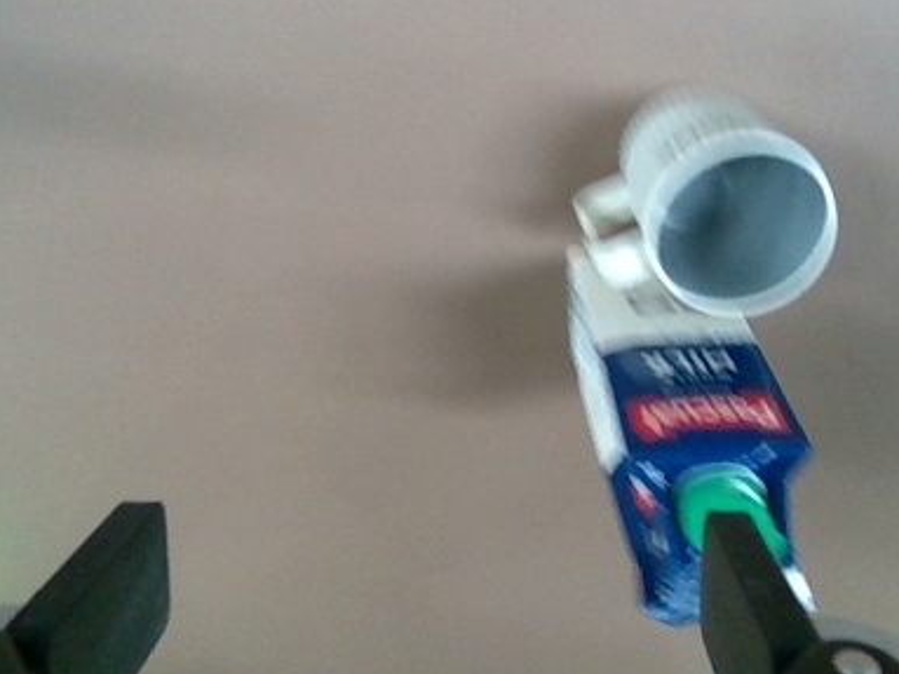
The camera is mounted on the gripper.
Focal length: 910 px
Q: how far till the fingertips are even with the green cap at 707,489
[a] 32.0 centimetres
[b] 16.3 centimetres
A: [b]
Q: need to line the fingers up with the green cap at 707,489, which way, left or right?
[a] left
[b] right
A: [b]
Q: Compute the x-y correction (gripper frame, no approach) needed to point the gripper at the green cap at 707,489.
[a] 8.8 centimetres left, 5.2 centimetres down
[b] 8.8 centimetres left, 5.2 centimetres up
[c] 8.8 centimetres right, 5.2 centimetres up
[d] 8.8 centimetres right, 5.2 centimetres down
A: [d]
